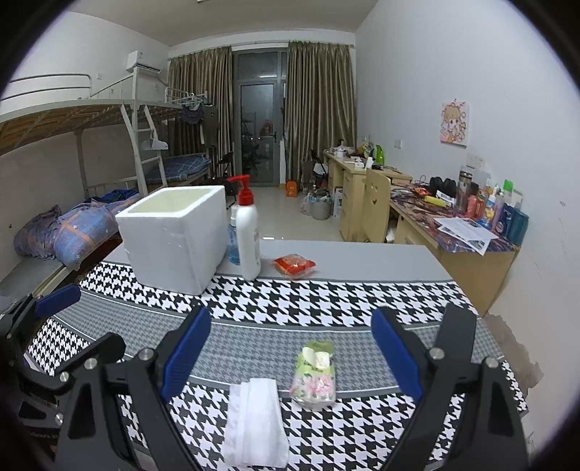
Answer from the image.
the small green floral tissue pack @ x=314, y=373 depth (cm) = 23.0
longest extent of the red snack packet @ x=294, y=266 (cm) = 7.6
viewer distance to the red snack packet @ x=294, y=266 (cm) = 43.8
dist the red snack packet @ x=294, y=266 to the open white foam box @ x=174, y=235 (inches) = 9.2
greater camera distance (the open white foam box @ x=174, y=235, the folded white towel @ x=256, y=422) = open white foam box
